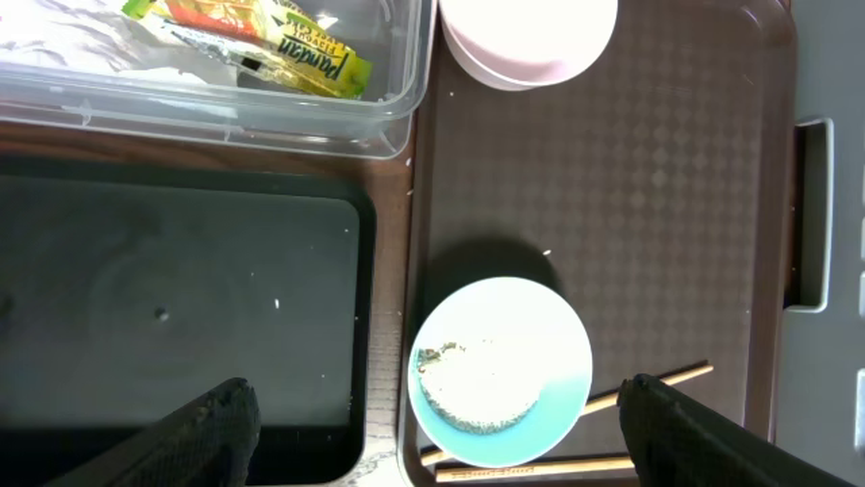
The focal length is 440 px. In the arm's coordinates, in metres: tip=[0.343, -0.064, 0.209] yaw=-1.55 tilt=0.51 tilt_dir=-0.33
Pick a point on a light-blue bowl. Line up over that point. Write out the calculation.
Light-blue bowl: pixel (503, 305)
Where the gripper would land: (376, 296)
Offset right in the picture ≈ 0.088 m
Offset up in the picture ≈ -0.004 m
Picture right, in the arm's axes = (cos(yaw), sin(yaw)) = (cos(-1.55), sin(-1.55)) = (0.021, -1.000)
Picture up, in the arm's axes = (-sin(yaw), cos(yaw)) = (1.000, 0.021)
Move = offset right · picture right + offset up · picture up = 0.088 · (0.021, -1.000) + (-0.004) · (1.000, 0.021) = (-0.002, -0.088) m
Goal = tip + move = (0.343, -0.064) + (-0.002, -0.088) = (0.341, -0.152) m
Length of the move = √((-0.002)² + (-0.088)²) = 0.088 m
Already lined up (within 0.02 m)? 0.088 ≥ 0.02, so no
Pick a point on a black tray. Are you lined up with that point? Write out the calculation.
Black tray: pixel (157, 250)
Where the gripper would land: (376, 296)
Offset right in the picture ≈ -0.141 m
Offset up in the picture ≈ 0.031 m
Picture right, in the arm's axes = (cos(yaw), sin(yaw)) = (cos(-1.55), sin(-1.55)) = (0.021, -1.000)
Picture up, in the arm's axes = (-sin(yaw), cos(yaw)) = (1.000, 0.021)
Move = offset right · picture right + offset up · picture up = -0.141 · (0.021, -1.000) + 0.031 · (1.000, 0.021) = (0.028, 0.142) m
Goal = tip + move = (0.343, -0.064) + (0.028, 0.142) = (0.371, 0.078) m
Length of the move = √(0.028² + 0.142²) = 0.145 m
Lined up (within 0.02 m)? 0.145 ≥ 0.02, so no
